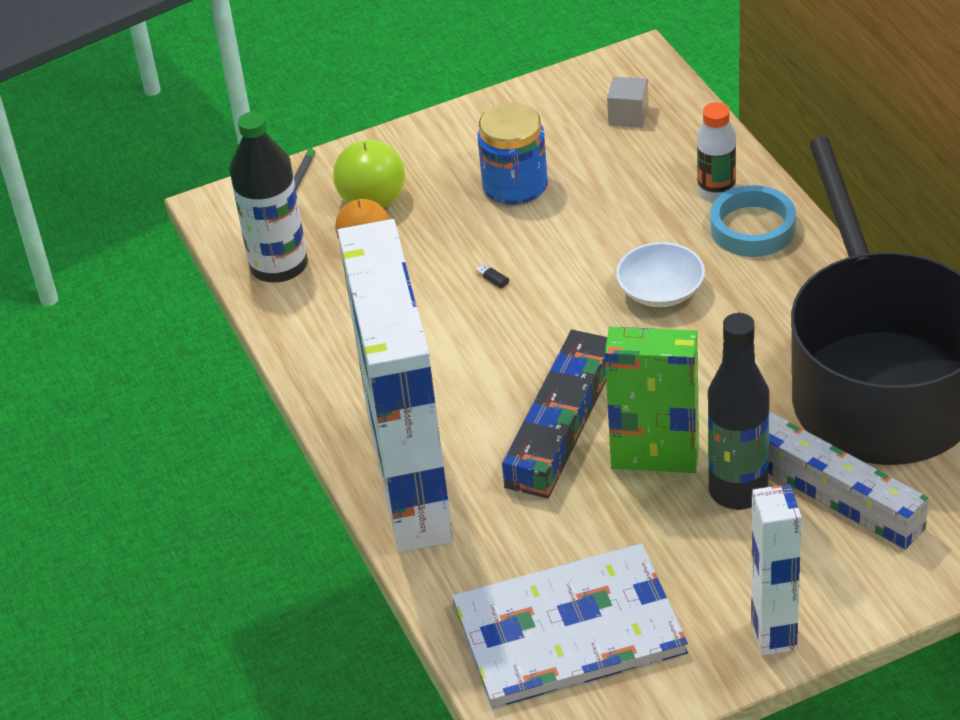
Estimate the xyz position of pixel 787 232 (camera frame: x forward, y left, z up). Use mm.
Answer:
(2529, -346, 143)

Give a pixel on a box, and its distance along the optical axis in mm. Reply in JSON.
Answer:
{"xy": [845, 483], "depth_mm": 2216}

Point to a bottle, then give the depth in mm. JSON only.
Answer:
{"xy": [267, 204], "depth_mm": 2484}

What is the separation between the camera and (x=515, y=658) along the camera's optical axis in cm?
213.4

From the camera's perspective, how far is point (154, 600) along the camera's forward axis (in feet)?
10.130

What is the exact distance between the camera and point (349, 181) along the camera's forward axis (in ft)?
8.508

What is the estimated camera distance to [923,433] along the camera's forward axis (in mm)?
2263

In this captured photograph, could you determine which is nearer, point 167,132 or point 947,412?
point 947,412

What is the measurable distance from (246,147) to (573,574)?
2.020 ft

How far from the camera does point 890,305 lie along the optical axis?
2.397m

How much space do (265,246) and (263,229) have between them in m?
0.025

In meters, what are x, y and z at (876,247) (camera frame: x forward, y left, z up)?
(2.780, -0.490, 0.139)

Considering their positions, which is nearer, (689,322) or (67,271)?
(689,322)

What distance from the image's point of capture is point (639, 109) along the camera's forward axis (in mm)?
2694

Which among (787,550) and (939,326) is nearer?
(787,550)

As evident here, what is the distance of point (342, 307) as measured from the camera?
2.527 metres

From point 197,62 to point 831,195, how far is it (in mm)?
1823

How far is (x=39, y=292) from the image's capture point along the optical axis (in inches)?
138.62

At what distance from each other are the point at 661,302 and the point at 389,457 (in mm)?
435
